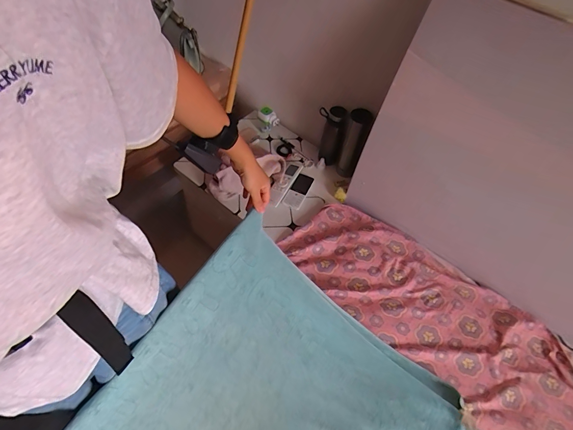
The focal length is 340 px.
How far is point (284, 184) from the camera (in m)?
1.02
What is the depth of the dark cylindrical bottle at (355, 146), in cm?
99.1
